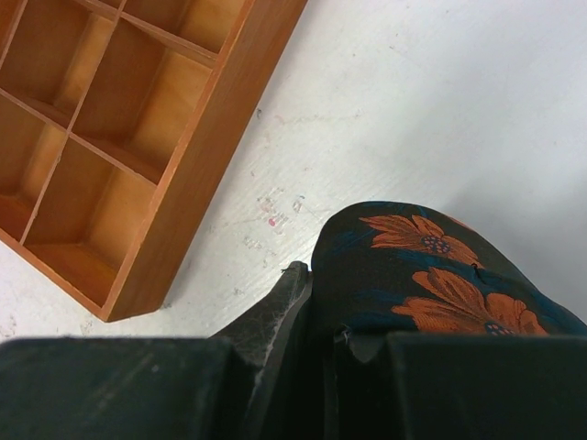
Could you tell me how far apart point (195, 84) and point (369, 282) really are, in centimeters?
~22.9 centimeters
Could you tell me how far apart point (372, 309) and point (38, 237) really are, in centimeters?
~27.1 centimeters
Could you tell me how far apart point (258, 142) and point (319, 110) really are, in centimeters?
~4.7 centimeters
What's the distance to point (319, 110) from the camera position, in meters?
I'd say 0.254 meters.
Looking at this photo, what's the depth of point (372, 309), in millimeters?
It's roughly 92 millimeters from the lens.
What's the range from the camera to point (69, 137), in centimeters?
Estimated at 26.7 centimeters.
